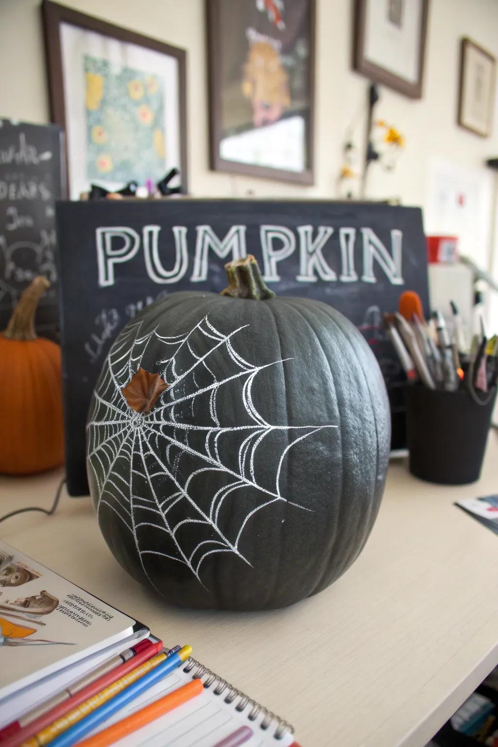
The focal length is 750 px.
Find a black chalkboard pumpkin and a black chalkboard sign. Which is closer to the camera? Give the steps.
Black chalkboard pumpkin: at (239, 445), depth ≈ 54.7 cm
Black chalkboard sign: at (197, 258), depth ≈ 82.9 cm
Comparison: 54.7 < 82.9
Answer: black chalkboard pumpkin
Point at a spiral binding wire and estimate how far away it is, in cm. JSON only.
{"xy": [238, 695], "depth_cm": 51.3}
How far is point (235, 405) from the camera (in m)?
0.549
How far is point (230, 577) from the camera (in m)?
0.566
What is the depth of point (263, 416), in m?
0.550
